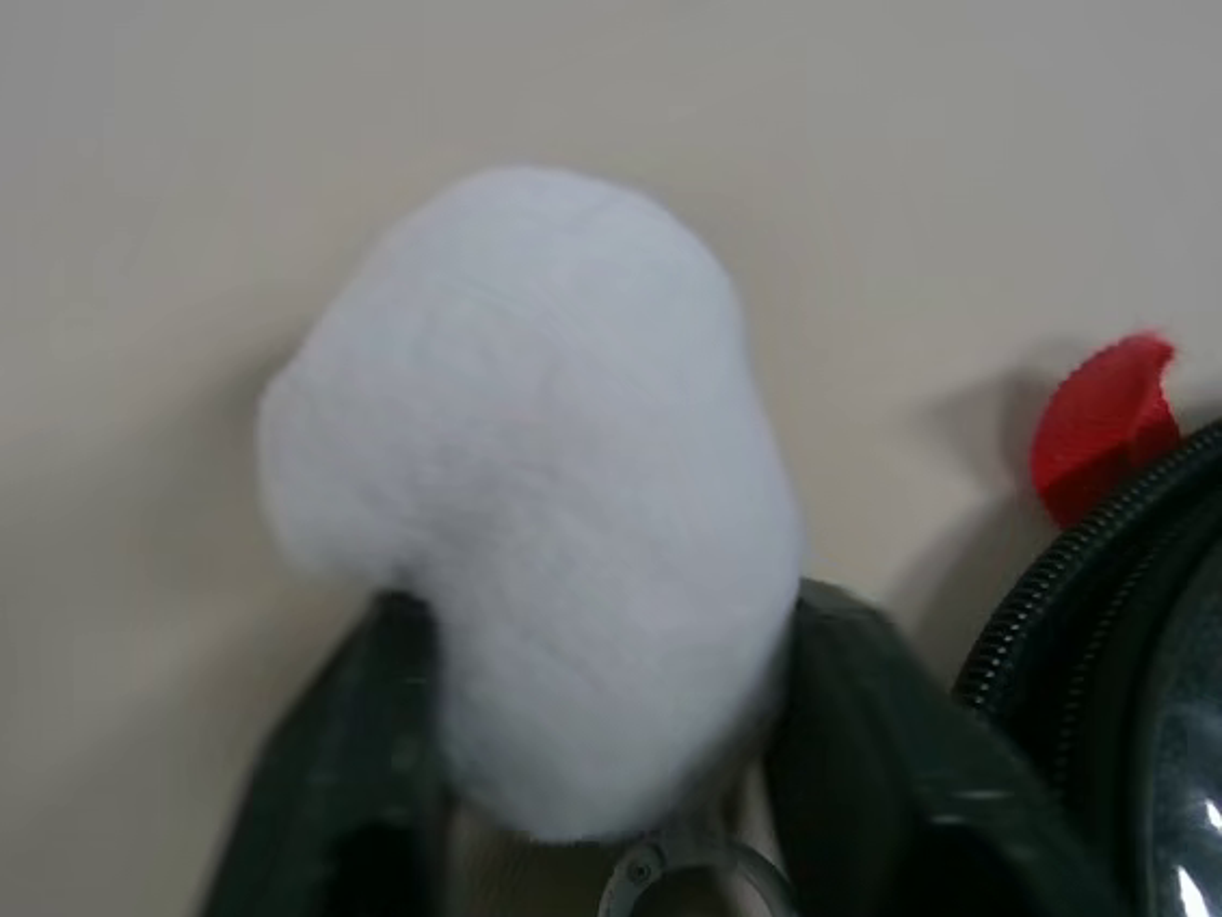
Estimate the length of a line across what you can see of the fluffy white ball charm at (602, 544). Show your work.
Real size ≈ 5.8 cm
Opposite edges: (381, 242), (742, 736)
Size in the image = sqrt((742 - 381)^2 + (736 - 242)^2) = 612 px
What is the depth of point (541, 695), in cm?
7.2
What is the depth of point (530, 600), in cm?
7.3
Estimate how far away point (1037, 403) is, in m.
0.125
